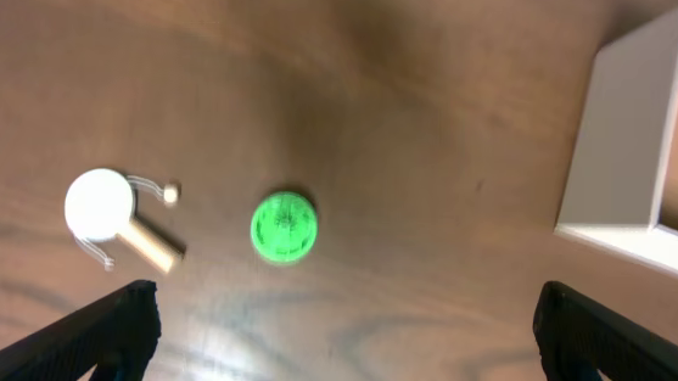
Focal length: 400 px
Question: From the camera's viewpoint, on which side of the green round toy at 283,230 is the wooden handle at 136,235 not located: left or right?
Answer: right

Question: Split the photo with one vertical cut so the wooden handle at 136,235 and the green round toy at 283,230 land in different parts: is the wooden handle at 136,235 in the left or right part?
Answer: left

